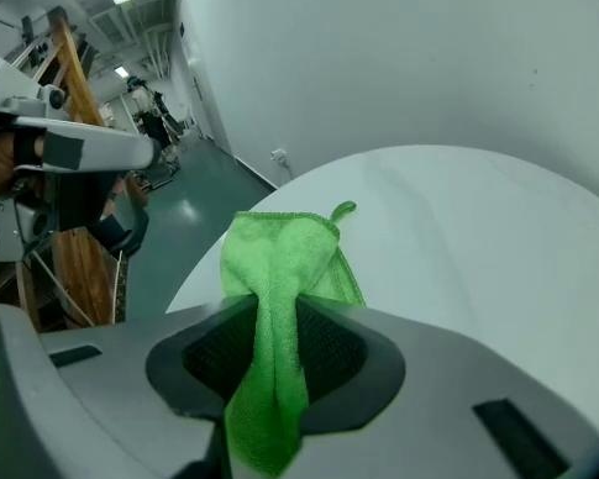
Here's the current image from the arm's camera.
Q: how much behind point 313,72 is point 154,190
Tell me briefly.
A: by 145.8cm
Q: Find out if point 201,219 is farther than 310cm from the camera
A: nope
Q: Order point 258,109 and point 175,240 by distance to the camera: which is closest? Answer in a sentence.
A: Pretty sure it's point 258,109.
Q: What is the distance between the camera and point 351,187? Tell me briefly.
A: Close to 19.0cm.
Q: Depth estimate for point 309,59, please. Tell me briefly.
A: Close to 46.2cm.
